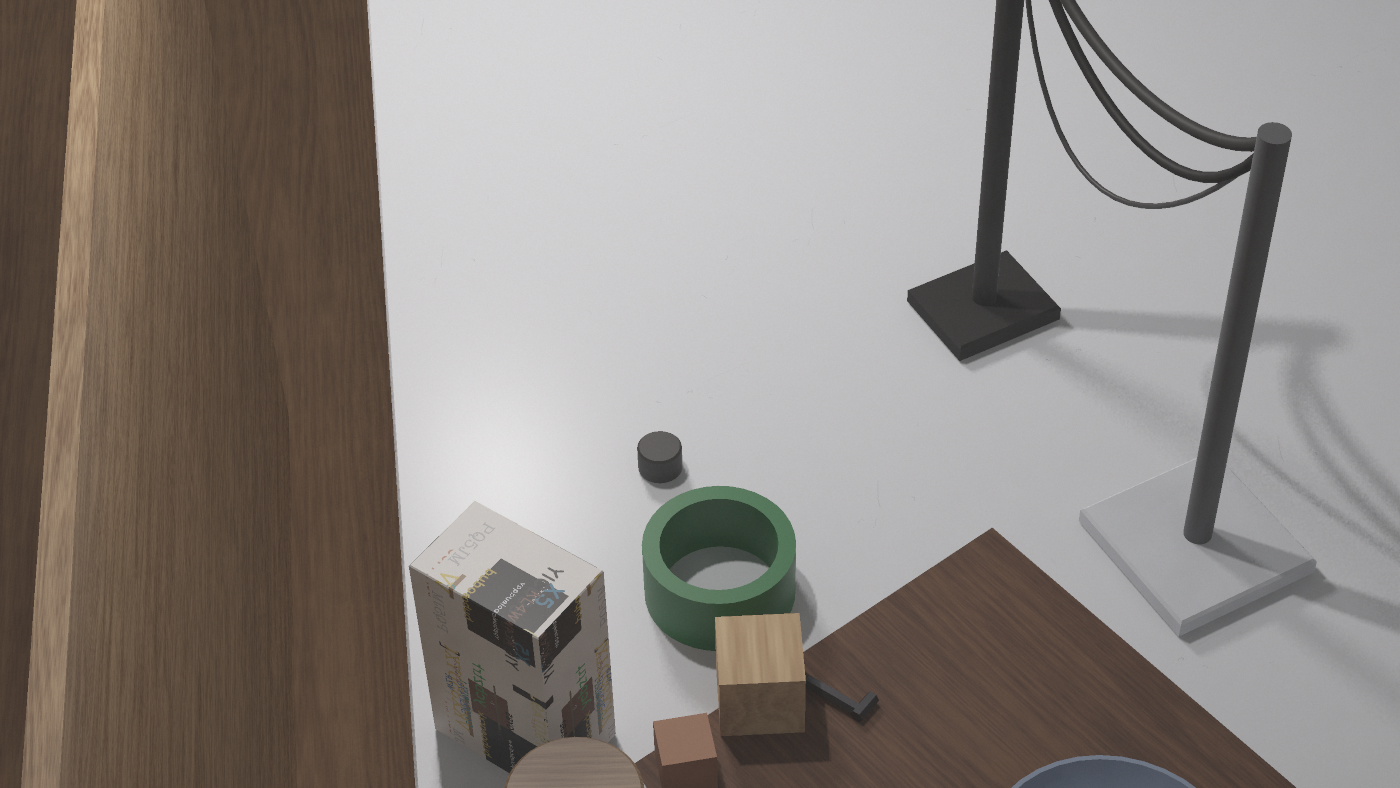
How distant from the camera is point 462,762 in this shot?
5.025ft

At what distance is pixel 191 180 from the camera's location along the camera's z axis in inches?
85.34

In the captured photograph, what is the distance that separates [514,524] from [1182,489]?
0.474 meters

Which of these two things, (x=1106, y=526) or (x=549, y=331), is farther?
(x=549, y=331)

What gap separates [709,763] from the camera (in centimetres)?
149.3

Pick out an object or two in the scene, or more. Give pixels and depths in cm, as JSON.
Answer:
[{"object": "cube", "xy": [685, 752], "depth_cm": 149.2}, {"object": "box", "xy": [512, 638], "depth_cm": 141.2}]

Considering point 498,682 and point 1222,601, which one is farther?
point 1222,601

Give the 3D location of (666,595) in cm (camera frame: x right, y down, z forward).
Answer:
(-2.1, 12.7, 156.7)

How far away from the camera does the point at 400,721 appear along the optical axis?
8.389 feet

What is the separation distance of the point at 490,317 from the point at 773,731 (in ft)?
1.380

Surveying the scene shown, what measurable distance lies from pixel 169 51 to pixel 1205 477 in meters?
0.999

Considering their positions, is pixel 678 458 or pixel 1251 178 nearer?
pixel 1251 178

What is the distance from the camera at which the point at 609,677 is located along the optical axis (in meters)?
1.499

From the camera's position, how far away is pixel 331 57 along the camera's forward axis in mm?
3310

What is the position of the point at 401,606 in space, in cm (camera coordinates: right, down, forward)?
(-31.9, 22.7, 266.1)

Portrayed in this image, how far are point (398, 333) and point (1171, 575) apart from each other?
1.892 feet

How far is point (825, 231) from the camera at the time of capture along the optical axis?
1.857 metres

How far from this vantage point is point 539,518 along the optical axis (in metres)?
1.667
